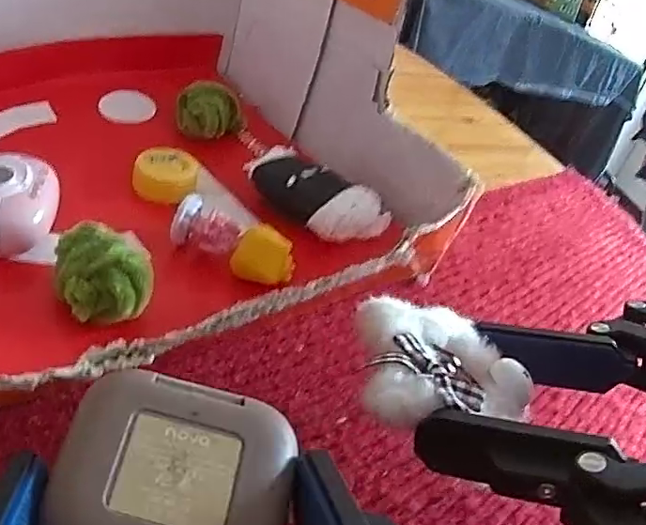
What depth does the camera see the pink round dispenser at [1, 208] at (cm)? Around 17.8 cm
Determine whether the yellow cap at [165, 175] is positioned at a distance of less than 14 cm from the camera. No
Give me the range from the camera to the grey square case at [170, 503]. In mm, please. Around 97 mm
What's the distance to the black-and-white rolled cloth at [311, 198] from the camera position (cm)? Around 24.7 cm
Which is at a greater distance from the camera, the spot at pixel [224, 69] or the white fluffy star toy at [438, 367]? The spot at pixel [224, 69]
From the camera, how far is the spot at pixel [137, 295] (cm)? Around 17.7 cm
